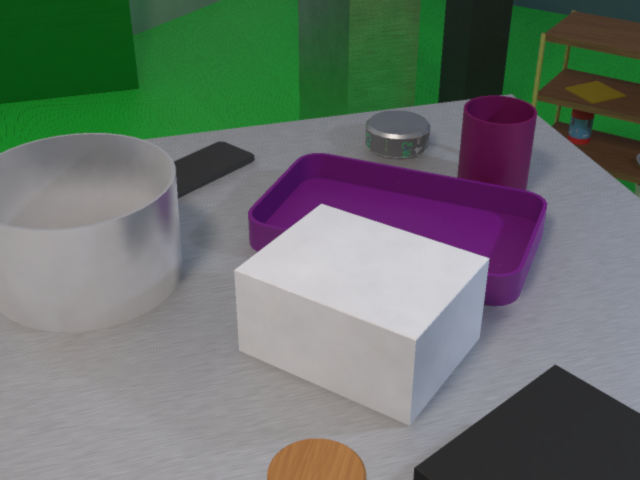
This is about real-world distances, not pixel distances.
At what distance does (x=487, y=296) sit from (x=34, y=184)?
1.607 feet

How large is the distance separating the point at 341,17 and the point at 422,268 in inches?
60.76

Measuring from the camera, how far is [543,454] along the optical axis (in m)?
0.63

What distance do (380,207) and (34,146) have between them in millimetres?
390

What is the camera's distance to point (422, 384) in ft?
2.38

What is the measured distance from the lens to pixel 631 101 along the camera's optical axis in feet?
6.48

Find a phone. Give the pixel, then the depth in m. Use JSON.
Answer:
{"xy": [209, 166], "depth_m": 1.108}

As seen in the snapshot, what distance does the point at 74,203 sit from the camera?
0.98 metres

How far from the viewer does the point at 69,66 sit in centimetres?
339.5

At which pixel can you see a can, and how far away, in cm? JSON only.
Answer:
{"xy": [397, 134], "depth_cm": 112.5}

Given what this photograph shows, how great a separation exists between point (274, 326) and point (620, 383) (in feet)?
1.01

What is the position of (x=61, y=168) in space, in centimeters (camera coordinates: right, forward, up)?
(-27.9, 95.1, 7.7)

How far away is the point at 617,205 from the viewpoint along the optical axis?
1.04 m

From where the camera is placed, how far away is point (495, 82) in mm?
2746

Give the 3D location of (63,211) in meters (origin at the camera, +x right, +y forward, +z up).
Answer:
(-0.284, 0.975, 0.032)

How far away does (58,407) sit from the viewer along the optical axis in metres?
0.75

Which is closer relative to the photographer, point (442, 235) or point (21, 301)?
point (21, 301)

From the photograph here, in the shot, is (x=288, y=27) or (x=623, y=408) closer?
(x=623, y=408)

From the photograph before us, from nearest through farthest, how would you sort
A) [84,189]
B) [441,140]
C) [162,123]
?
[84,189], [441,140], [162,123]
